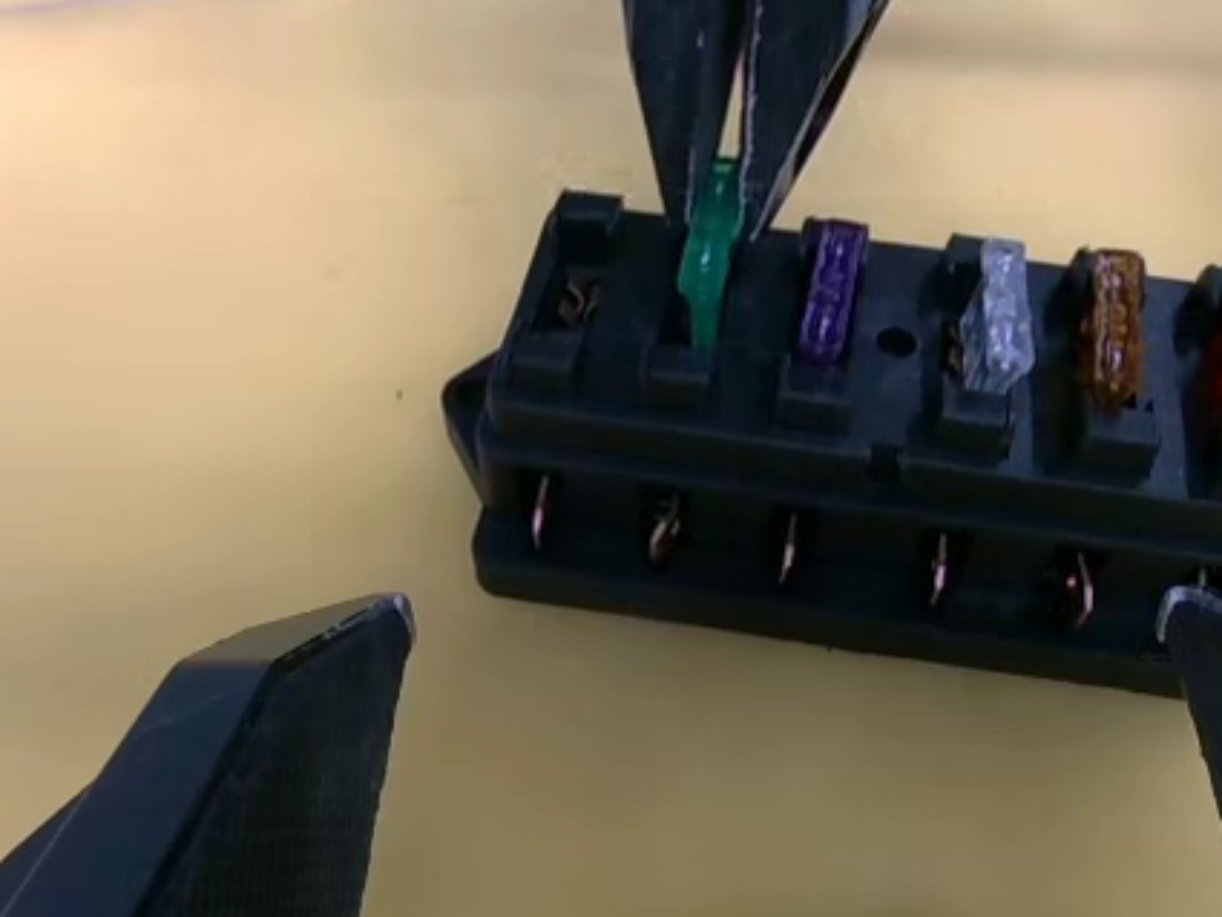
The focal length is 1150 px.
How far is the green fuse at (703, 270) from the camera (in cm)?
12.5
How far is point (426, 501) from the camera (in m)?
0.156
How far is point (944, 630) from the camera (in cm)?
13.3
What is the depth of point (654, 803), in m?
0.129
